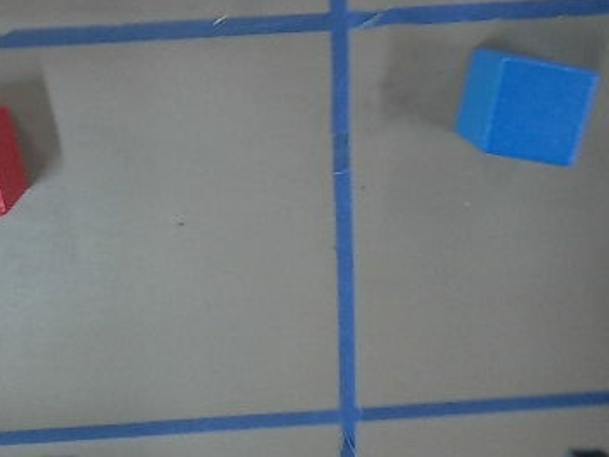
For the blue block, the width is 6.6 centimetres.
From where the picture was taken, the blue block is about 39.8 centimetres away.
